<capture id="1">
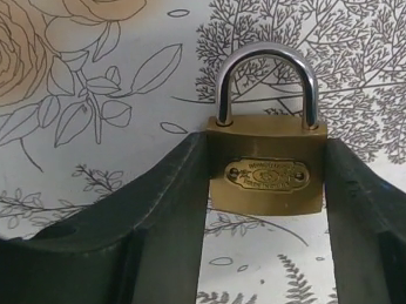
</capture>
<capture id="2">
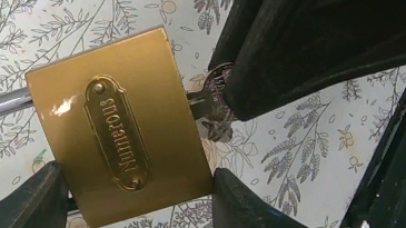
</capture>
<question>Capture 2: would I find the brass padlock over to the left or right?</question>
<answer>left</answer>
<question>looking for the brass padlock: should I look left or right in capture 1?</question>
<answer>right</answer>
